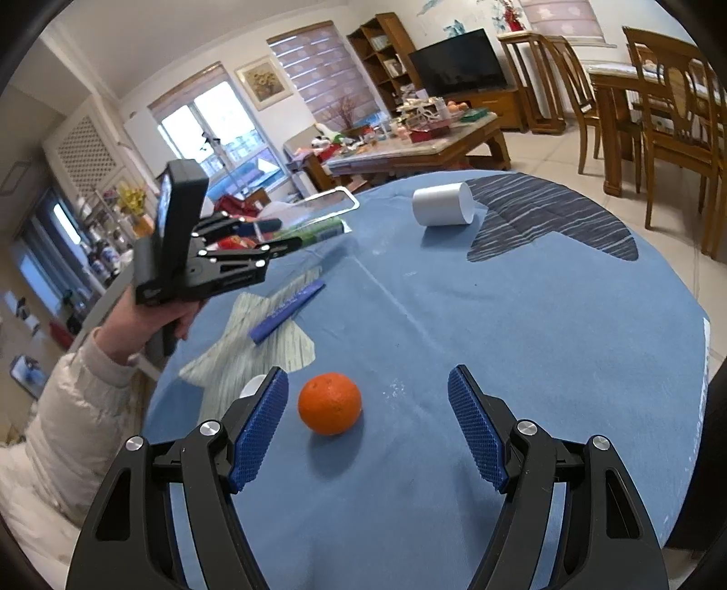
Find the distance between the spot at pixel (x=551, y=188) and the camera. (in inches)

9.1 inches

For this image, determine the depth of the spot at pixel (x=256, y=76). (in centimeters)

252.9 centimeters

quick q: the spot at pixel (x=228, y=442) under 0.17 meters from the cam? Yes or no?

yes

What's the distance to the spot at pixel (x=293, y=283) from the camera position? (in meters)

0.339 meters

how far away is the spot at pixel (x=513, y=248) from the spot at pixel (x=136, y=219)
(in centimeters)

216.0 centimeters

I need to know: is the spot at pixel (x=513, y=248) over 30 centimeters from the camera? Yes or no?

no

